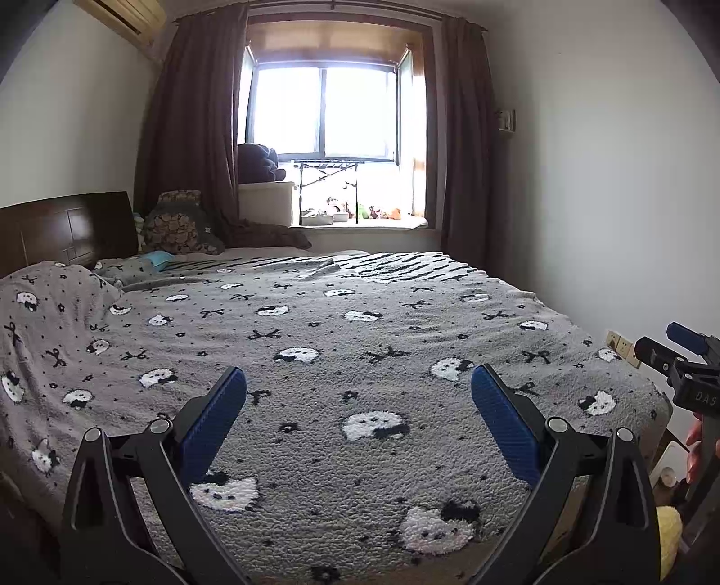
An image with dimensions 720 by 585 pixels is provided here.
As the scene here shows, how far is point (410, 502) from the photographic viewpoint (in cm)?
24.5

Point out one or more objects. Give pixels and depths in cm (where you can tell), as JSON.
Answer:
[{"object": "dark wooden headboard", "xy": [63, 224]}, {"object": "patterned cushion", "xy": [173, 222], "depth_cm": 139.7}, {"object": "grey blanket", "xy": [315, 341], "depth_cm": 62.0}, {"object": "window sill", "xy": [362, 224]}]

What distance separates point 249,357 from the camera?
1.796 ft

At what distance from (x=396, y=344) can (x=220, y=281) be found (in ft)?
2.60

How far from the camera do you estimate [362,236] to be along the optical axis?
1.87m

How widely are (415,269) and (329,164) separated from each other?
1337 millimetres

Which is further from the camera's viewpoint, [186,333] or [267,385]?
[186,333]

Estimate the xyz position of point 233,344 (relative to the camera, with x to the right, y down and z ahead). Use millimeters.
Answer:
(-298, 129, 595)

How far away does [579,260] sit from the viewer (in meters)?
1.21

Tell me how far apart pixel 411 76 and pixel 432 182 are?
106.8 centimetres

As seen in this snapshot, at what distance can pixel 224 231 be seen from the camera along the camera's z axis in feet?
5.28

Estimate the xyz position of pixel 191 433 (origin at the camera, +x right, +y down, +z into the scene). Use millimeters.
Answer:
(-54, 45, 67)

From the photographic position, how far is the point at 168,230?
1392mm

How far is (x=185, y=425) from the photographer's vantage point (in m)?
0.07

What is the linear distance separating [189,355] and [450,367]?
0.57 m

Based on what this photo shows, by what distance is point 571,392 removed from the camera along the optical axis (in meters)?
0.39

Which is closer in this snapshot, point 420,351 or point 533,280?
point 420,351
